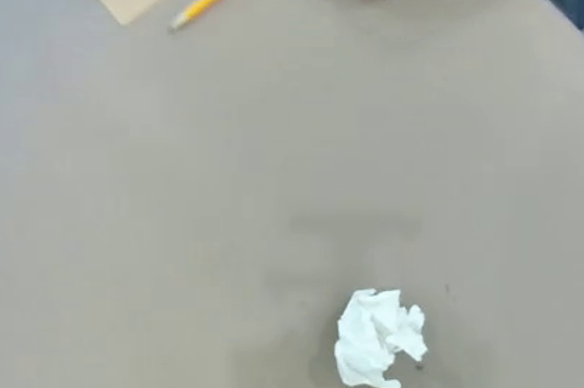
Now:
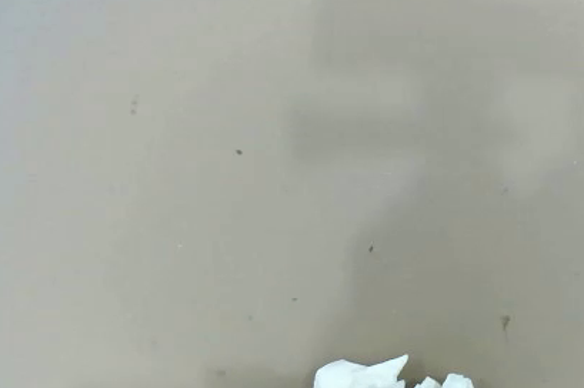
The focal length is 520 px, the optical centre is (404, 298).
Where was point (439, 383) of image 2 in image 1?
[409, 308]
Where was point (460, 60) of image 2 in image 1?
[433, 172]
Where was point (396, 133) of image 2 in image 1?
[404, 198]
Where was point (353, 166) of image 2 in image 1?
[384, 209]
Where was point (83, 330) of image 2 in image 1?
[216, 272]
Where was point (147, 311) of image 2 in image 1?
[264, 265]
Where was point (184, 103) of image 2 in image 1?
[310, 168]
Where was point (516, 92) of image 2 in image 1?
[454, 187]
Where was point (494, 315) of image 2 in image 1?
[438, 283]
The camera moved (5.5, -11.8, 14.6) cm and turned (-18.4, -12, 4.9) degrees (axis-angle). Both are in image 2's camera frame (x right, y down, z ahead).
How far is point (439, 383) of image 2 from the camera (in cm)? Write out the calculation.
Same point in image 1: (409, 308)
Lens distortion: small
Without the rotation = (409, 308) rotated by (18.4, 12, -4.9) degrees = (517, 128)
Disparity in y = 128 − 383 = -255 px
Pixels from centre = 128 − 298 = -170 px
Depth = (focal length × move down − pixels from centre × move ahead) / disparity = (520 × (-11.8) − (-170) × 14.6) / (-255) = (-6136 − (-2482)) / (-255) = -3654 / (-255) = 14.3 cm
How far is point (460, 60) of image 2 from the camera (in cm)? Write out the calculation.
Same point in image 1: (433, 172)
Lens distortion: too large to triangulate
Depth ≈ 12.3 cm
